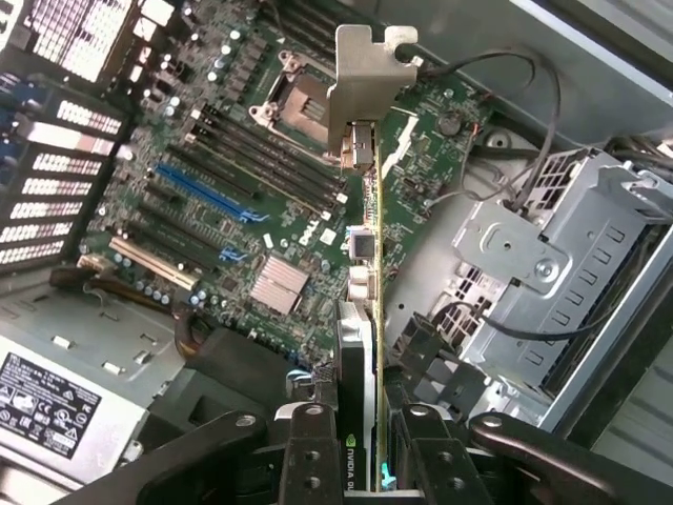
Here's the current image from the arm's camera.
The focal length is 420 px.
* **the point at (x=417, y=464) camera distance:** 0.082 metres.
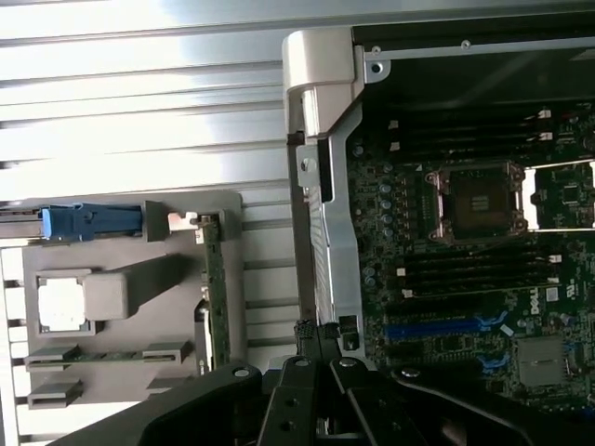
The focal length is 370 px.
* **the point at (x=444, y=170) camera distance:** 0.350 metres.
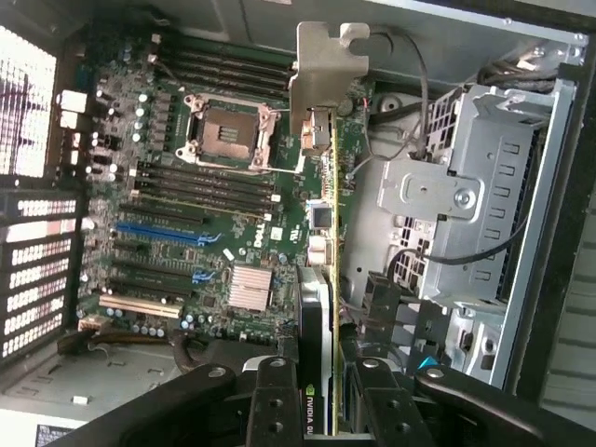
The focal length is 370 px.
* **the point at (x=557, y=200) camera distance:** 0.254 metres.
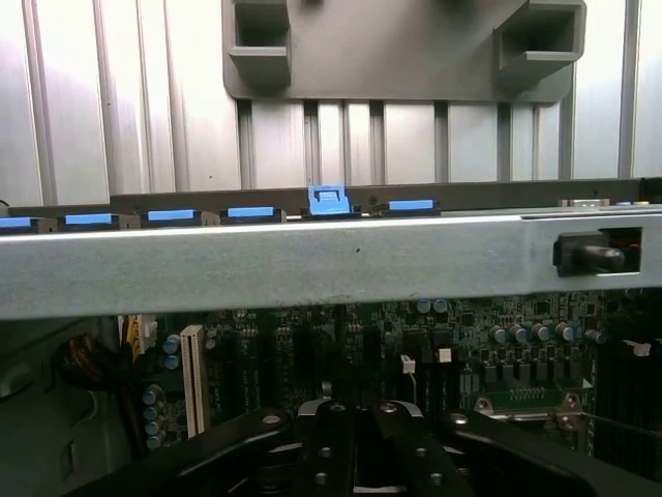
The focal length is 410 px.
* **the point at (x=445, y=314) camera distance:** 0.240 metres.
